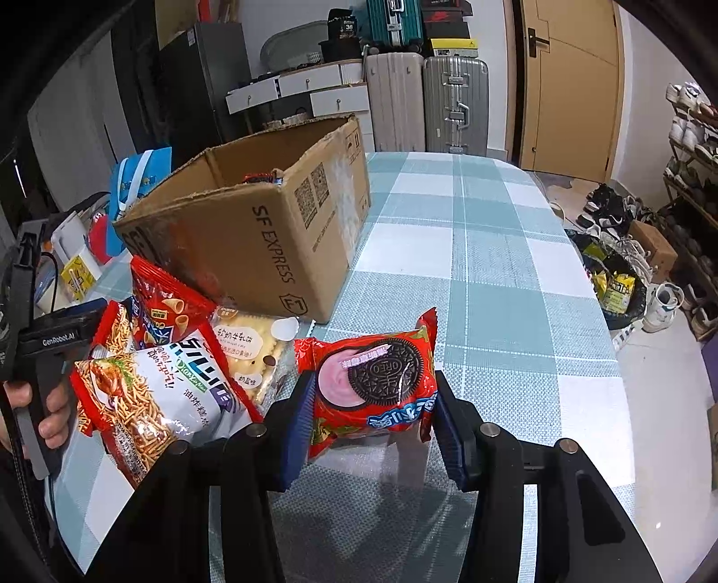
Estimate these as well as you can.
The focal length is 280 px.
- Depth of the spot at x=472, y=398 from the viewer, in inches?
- ~6.5 in.
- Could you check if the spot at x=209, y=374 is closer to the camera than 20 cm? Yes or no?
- Yes.
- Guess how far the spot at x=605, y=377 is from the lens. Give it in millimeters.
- ~155 mm.
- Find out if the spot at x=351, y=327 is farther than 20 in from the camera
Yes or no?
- No.
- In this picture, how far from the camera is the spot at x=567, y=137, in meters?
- ~1.526 m.
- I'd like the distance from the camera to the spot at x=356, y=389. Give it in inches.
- ~4.1 in.
